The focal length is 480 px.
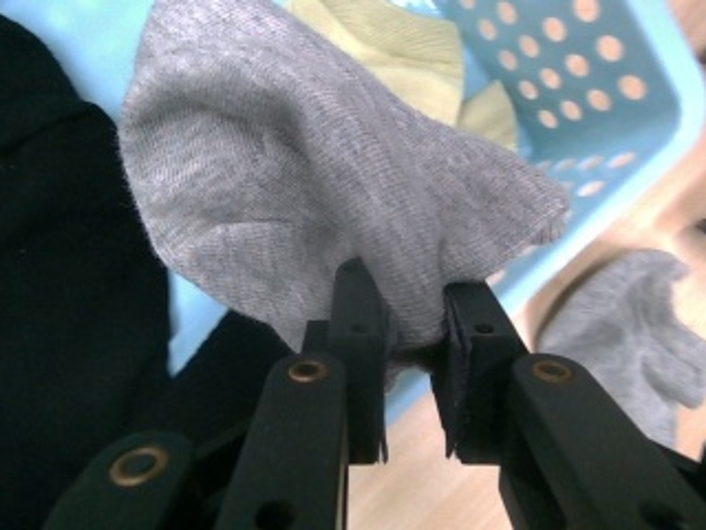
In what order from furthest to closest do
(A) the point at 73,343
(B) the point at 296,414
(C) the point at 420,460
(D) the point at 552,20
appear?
(C) the point at 420,460 > (A) the point at 73,343 > (D) the point at 552,20 > (B) the point at 296,414

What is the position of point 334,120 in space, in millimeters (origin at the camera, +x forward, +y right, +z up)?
(89, -3, 27)

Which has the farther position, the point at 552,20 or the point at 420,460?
the point at 420,460

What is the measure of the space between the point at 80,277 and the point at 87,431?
6.3cm

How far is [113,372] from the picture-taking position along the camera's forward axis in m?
0.195

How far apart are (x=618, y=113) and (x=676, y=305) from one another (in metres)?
0.134

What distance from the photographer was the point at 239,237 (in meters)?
0.107

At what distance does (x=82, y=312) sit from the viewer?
0.190 metres

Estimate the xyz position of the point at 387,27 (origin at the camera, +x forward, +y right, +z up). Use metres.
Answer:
(0.200, 0.014, 0.100)

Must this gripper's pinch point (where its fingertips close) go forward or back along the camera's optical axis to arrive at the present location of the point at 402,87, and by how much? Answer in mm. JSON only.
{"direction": "forward", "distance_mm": 87}

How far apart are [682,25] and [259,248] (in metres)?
0.244

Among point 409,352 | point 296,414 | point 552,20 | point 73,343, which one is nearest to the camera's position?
point 296,414

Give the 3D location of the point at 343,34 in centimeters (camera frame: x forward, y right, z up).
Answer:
(20.1, -0.4, 9.7)

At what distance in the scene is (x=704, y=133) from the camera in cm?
24.1

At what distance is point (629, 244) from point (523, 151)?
0.079 metres

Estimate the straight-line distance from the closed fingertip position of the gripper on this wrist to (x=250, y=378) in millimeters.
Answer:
107

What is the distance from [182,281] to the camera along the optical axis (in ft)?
0.661

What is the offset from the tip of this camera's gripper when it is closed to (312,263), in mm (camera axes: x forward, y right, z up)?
(1, -20, 8)

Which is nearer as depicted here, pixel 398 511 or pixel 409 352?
pixel 409 352

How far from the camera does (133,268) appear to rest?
194 mm

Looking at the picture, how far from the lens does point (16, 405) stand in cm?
18.6

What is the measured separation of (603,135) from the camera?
179 mm

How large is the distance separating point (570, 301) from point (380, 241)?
0.599 ft

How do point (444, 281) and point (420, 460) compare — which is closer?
point (444, 281)

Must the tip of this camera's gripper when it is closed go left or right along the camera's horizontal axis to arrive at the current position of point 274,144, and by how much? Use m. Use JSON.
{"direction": "left", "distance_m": 0.027}

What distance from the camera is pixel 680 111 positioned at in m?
0.148

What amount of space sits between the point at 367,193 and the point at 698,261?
9.45 inches
